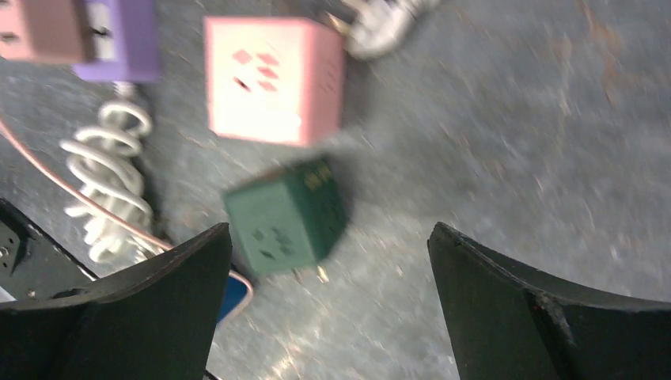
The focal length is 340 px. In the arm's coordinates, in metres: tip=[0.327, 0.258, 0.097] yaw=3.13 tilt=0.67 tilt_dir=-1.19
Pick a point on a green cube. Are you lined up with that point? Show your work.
Green cube: pixel (285, 210)
Spot straight below the gripper: (369, 180)
Gap right in the image ≈ -0.038 m
Gap up in the image ≈ -0.006 m
Image right, in the arm's axes = (cos(yaw), sin(yaw)) = (cos(3.13), sin(3.13)) = (-1.000, 0.012)
Image up, in the arm's axes = (-sin(yaw), cos(yaw)) = (-0.012, -1.000)
Move = gap right × image right + gap up × image up = -0.038 × (-1.000, 0.012) + (-0.006) × (-0.012, -1.000) = (0.038, 0.006) m
Target = tip + move = (0.327, 0.258) + (0.038, 0.006) = (0.365, 0.264) m
Length of the move = √(0.038² + 0.006²) = 0.038 m
Lined up (within 0.02 m)? 0.038 ≥ 0.02, so no
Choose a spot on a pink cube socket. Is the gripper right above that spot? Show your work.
Pink cube socket: pixel (273, 57)
Spot straight below the gripper: (369, 180)
Gap right in the image ≈ -0.039 m
Gap up in the image ≈ 0.075 m
Image right, in the arm's axes = (cos(yaw), sin(yaw)) = (cos(3.13), sin(3.13)) = (-1.000, 0.012)
Image up, in the arm's axes = (-sin(yaw), cos(yaw)) = (-0.012, -1.000)
Move = gap right × image right + gap up × image up = -0.039 × (-1.000, 0.012) + 0.075 × (-0.012, -1.000) = (0.038, -0.075) m
Target = tip + move = (0.327, 0.258) + (0.038, -0.075) = (0.365, 0.183) m
Length of the move = √(0.038² + (-0.075)²) = 0.084 m
Lined up (within 0.02 m)? 0.084 ≥ 0.02, so no
